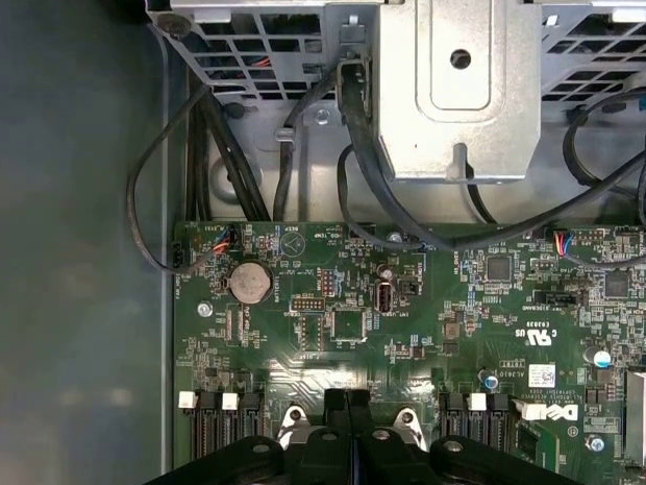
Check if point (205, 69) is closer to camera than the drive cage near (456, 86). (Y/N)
N.
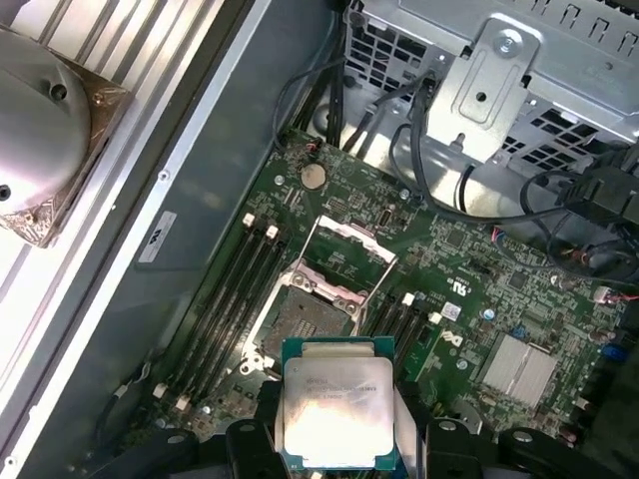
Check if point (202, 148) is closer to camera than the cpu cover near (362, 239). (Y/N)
Y.
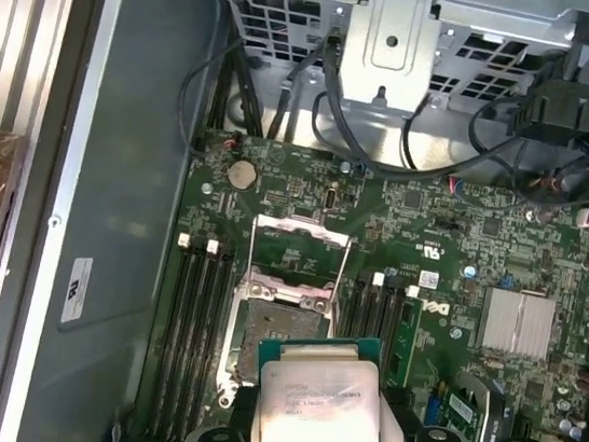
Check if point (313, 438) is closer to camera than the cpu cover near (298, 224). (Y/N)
Y.
